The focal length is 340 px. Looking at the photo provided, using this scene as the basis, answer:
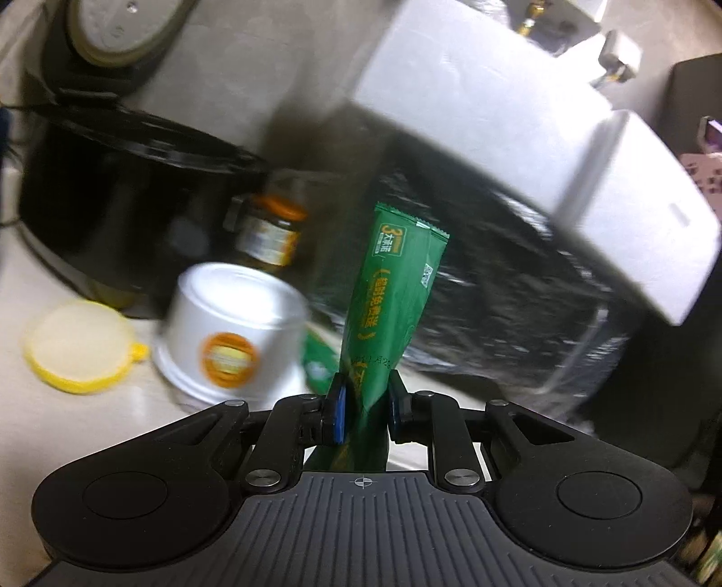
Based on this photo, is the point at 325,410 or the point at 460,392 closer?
the point at 325,410

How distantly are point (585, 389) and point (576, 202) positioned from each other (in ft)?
0.96

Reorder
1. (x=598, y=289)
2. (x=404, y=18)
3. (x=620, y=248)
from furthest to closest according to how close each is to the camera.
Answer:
(x=598, y=289)
(x=620, y=248)
(x=404, y=18)

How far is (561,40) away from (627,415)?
732mm

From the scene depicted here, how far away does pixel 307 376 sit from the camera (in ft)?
1.11

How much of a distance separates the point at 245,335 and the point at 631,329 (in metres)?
0.50

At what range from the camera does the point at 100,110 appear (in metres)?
0.31

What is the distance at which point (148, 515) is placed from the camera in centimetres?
4.2

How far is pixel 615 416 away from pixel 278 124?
0.71m

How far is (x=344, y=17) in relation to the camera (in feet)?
1.32

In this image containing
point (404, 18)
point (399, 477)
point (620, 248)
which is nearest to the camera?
point (399, 477)

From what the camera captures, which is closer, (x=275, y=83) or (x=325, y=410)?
(x=325, y=410)

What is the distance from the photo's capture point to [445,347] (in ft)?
1.41

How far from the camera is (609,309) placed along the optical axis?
1.186 ft

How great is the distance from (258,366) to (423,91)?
29.9 centimetres

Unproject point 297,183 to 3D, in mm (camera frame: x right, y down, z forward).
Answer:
(-106, -187, 532)

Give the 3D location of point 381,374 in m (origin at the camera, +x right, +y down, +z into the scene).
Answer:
(0.007, 0.027, 0.117)

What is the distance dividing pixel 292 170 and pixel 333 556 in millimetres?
552

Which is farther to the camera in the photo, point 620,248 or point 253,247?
point 253,247

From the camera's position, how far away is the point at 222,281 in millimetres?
263

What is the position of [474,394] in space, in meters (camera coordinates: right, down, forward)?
(0.172, 0.149, 0.481)

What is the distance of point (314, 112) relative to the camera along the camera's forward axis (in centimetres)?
47.7

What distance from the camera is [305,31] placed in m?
0.41
